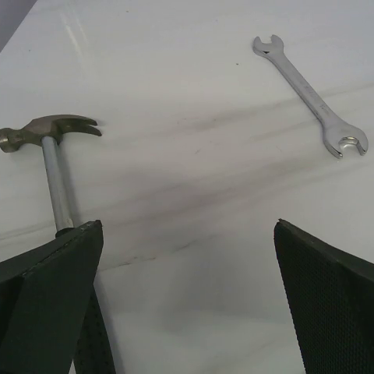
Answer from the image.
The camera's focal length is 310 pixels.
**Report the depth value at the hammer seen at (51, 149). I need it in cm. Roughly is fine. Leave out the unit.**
24

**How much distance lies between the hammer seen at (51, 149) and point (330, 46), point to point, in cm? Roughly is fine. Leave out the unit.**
28

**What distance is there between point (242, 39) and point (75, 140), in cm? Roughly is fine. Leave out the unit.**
19

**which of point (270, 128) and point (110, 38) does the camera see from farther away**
point (110, 38)

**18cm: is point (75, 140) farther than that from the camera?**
Yes

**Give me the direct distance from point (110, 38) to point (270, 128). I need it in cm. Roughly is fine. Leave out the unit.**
20

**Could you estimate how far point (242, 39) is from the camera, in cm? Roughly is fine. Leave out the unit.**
31

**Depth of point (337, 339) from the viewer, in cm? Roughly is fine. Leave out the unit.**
9

